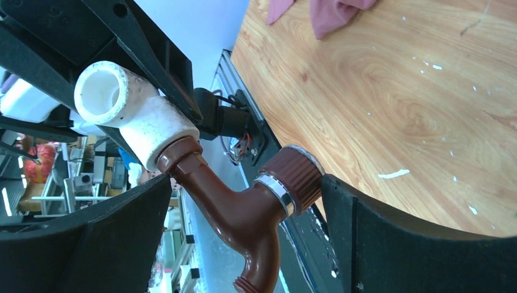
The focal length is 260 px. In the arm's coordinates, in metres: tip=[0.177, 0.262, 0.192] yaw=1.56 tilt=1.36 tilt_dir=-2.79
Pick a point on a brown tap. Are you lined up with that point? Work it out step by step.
Brown tap: at (235, 210)
Going straight down, the gripper lands at: (419, 194)
Offset right in the picture ≈ -0.001 m
Offset up in the picture ≈ -0.018 m
Picture right, in the arm's axes = (cos(yaw), sin(yaw)) = (cos(1.56), sin(1.56)) = (0.011, 1.000)
Picture up, in the arm's axes = (-sin(yaw), cos(yaw)) = (-1.000, 0.011)
Move = offset right × picture right + offset up × picture up = -0.001 × (0.011, 1.000) + (-0.018) × (-1.000, 0.011) = (0.018, -0.001) m
New position = tip + move = (0.177, 0.262) + (0.018, -0.001) = (0.195, 0.261) m
Length of the move = √(0.018² + (-0.001)²) = 0.018 m
Lined up (within 0.02 m)? 0.018 < 0.02, so yes
